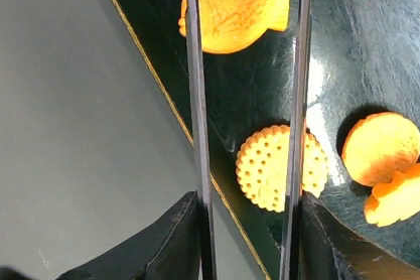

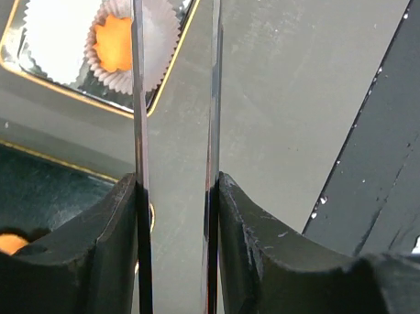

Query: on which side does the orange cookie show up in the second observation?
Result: Left
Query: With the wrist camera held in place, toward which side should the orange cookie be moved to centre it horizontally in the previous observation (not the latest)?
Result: Left
